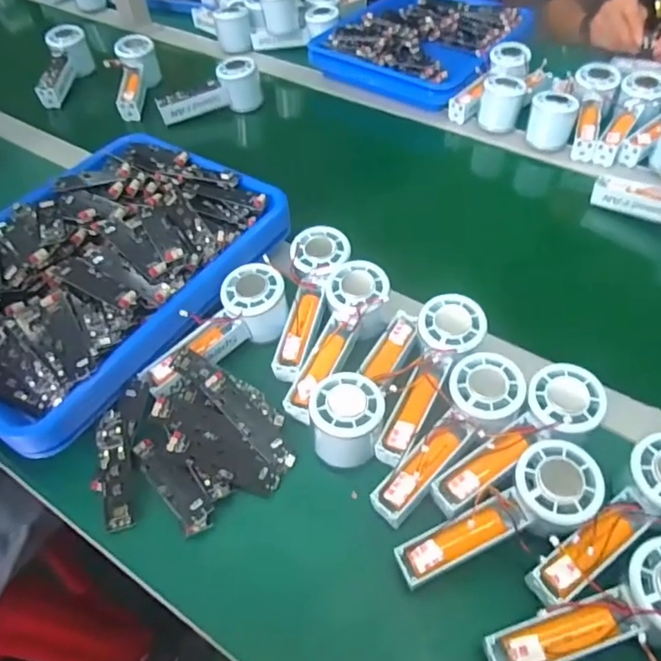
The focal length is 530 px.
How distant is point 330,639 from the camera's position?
1.238 feet

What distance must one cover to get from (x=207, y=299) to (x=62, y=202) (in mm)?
199

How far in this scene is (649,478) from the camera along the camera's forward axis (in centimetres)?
36.8

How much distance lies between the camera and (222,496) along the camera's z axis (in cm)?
42.9

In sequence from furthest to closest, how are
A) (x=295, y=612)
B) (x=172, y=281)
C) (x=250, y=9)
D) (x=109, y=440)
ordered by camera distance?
(x=250, y=9) > (x=172, y=281) > (x=109, y=440) > (x=295, y=612)

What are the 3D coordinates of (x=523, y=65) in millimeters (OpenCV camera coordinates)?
(271, -373, 726)

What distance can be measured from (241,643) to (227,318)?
26.0cm

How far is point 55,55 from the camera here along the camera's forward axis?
0.840 m

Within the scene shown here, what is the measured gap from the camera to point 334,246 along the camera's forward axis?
518 mm

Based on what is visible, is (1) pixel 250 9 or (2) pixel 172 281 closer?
(2) pixel 172 281

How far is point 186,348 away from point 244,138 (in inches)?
18.87

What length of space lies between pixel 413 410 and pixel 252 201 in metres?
0.275

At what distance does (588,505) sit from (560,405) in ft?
0.249

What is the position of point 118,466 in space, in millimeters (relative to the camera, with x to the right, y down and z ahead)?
(-169, 108, 440)

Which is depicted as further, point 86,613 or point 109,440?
point 86,613

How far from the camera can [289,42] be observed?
2.904 ft

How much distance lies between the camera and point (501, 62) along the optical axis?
0.739m

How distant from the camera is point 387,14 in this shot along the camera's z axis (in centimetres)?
85.9

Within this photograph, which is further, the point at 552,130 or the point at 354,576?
the point at 552,130

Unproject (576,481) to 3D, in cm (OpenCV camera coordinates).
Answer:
(17.0, 10.4, 36.5)

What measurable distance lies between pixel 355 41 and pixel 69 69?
1.506 feet

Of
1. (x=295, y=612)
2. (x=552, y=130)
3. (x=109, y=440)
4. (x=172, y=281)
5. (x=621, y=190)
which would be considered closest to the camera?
(x=295, y=612)

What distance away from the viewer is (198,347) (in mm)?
482
